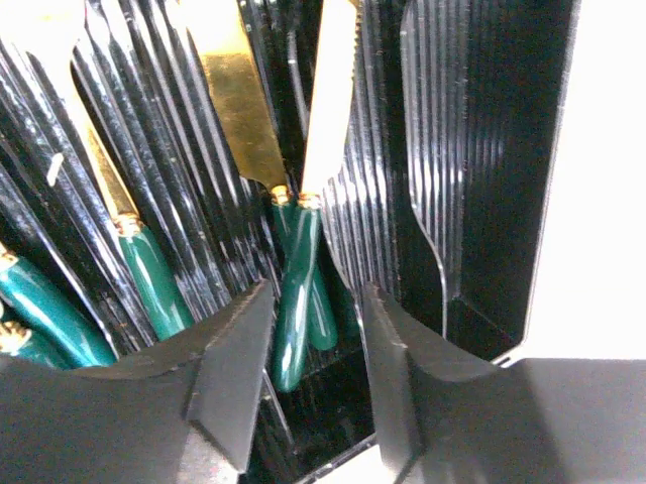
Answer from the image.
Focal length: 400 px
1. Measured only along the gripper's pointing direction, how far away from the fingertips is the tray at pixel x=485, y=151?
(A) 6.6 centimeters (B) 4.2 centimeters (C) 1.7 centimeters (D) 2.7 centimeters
(A)
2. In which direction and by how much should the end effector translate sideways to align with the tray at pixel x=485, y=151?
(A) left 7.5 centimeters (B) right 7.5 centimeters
(B)
